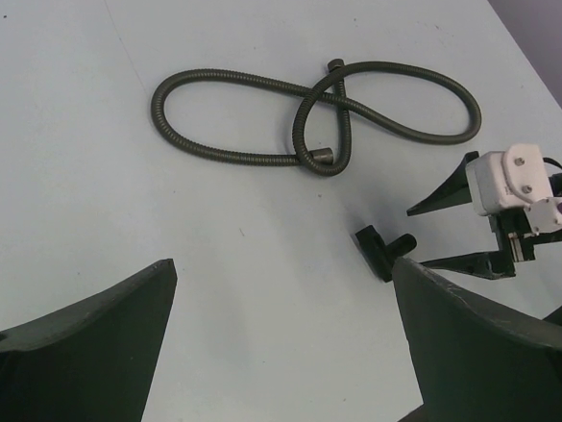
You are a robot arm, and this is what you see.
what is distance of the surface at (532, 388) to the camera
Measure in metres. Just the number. 0.069
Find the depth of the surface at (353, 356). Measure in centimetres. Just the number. 38.0
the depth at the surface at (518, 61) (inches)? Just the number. 26.6
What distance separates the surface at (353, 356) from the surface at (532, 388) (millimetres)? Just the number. 333
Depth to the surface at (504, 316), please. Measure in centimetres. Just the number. 8.8
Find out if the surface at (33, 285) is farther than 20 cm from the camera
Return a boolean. true
